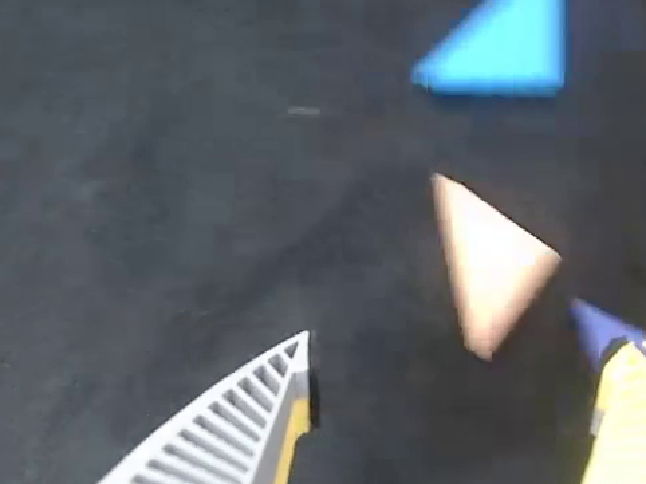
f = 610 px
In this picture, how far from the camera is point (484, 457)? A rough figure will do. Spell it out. one hundred fifty-nine millimetres
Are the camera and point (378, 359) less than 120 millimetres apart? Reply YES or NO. NO
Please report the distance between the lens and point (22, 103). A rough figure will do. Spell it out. one hundred seventy-two millimetres
